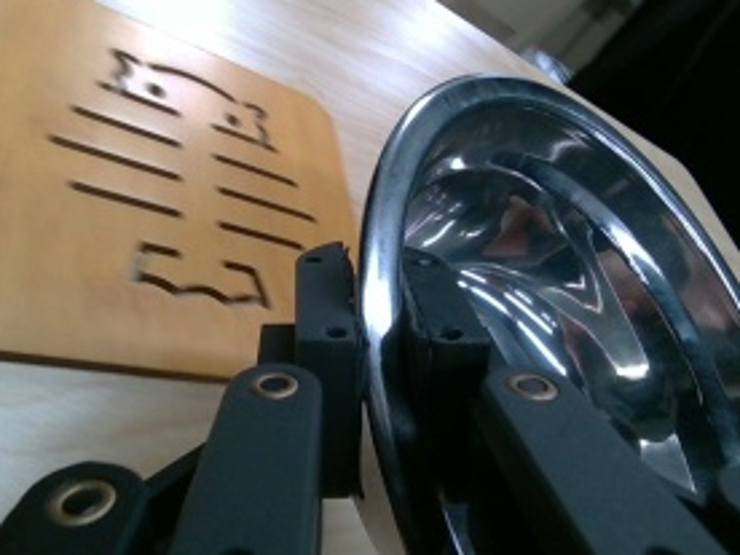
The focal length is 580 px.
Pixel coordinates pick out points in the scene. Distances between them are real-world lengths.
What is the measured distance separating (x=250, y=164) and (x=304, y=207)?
2.6cm

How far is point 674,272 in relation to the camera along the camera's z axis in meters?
0.184

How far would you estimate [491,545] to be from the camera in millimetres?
73

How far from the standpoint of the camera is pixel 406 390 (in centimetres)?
8.3

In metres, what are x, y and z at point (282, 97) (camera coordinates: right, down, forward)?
(-0.039, -0.080, 0.253)

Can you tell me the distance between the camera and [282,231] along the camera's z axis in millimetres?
209

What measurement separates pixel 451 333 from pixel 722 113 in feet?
4.279

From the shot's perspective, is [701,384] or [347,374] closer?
[347,374]

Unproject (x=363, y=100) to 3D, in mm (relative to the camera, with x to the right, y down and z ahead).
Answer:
(-4, -93, 306)

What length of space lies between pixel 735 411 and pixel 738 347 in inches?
0.71

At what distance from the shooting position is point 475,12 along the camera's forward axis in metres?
1.849

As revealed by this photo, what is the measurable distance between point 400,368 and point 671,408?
0.129 m

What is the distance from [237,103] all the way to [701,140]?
1.207m

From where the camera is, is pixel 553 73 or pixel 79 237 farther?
pixel 553 73

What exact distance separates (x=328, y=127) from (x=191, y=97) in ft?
0.227

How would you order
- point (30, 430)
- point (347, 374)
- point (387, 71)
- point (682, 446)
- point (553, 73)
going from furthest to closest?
point (553, 73), point (387, 71), point (682, 446), point (30, 430), point (347, 374)

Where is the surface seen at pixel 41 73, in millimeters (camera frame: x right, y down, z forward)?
(-104, -65, 174)

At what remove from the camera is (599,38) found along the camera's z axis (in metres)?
1.961

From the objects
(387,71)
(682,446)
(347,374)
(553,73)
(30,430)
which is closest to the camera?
(347,374)

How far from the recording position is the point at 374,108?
310 millimetres

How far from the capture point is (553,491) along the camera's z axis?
0.189 feet

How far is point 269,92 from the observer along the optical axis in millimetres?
248

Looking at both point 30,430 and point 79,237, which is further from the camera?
point 79,237
